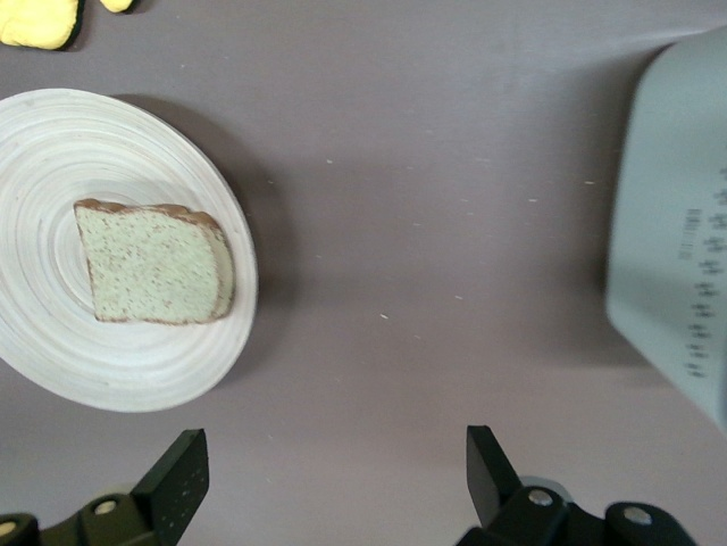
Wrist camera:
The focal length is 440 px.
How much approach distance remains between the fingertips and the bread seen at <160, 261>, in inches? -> 9.4 in
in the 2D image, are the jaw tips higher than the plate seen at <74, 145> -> No
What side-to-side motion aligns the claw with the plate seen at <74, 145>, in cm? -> Left by 23.9 cm
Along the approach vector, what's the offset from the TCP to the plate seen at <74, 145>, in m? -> 0.232 m
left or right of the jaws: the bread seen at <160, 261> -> Left
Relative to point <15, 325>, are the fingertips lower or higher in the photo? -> Lower
